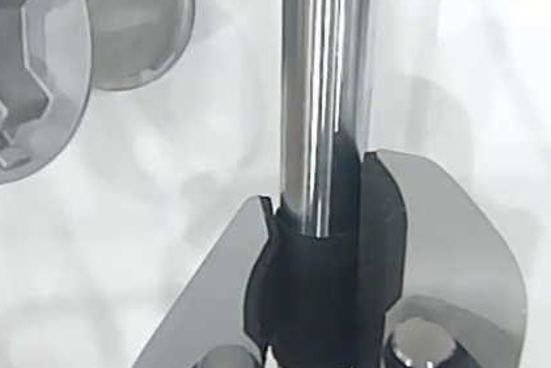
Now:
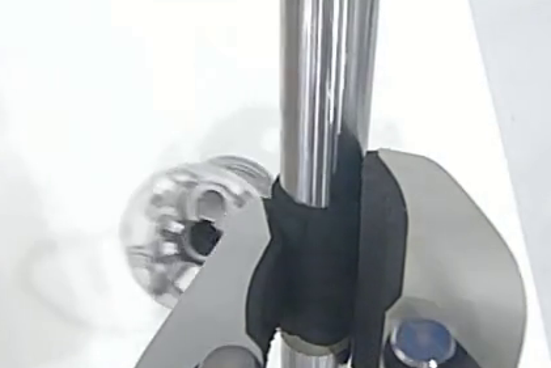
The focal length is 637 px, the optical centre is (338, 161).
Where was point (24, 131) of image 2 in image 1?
out of view
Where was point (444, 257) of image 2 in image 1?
moved
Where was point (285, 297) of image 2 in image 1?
on the gripper
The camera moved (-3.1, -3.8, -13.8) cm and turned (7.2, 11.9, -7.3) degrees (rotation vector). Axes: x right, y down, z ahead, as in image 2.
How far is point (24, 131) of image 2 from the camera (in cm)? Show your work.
Match in image 1: out of view, so can't triangulate
Depth ≈ 27.8 cm
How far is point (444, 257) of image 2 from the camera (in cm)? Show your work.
Match in image 1: it moved, so can't triangulate
Depth ≈ 8.7 cm
